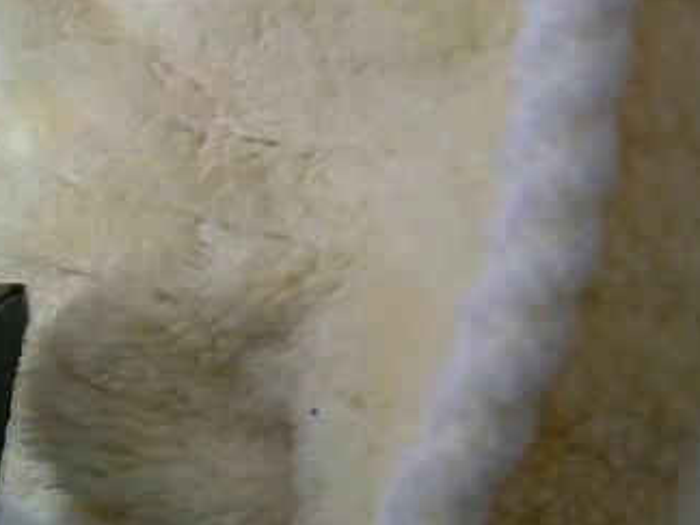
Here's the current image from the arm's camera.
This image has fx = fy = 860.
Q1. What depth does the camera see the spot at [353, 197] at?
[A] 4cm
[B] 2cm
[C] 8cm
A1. C

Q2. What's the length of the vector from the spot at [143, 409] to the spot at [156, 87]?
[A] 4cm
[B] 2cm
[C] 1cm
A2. A

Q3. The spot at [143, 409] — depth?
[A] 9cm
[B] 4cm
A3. A

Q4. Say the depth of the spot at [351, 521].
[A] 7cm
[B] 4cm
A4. A

